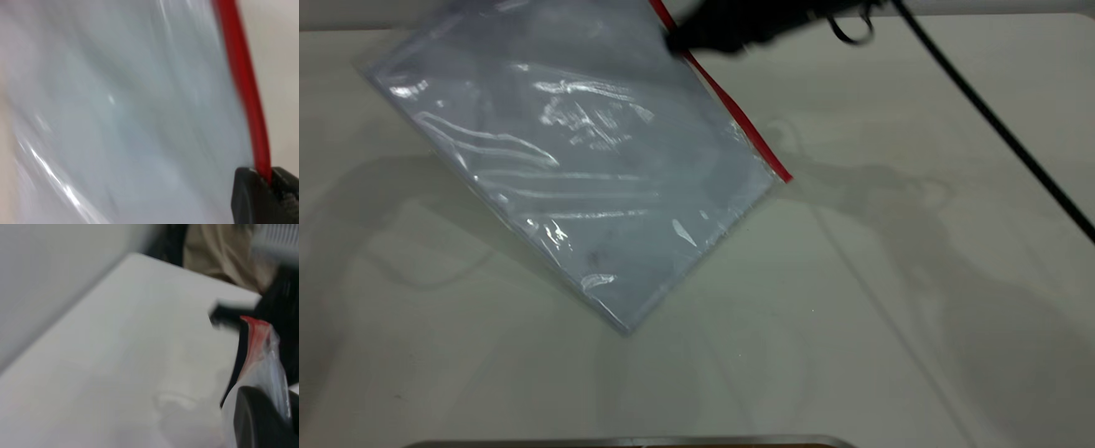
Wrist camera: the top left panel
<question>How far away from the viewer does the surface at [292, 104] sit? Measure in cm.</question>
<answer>About 25.7 cm.</answer>
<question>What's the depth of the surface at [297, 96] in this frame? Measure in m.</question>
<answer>Depth: 0.260 m.</answer>
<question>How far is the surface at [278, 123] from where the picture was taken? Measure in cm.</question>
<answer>The camera is 25.2 cm from the surface at [278, 123].</answer>
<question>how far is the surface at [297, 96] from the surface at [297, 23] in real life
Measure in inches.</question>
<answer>That's roughly 3.7 in.</answer>
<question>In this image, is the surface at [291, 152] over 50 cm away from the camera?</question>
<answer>No.</answer>
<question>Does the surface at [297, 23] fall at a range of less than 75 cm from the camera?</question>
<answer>Yes.</answer>
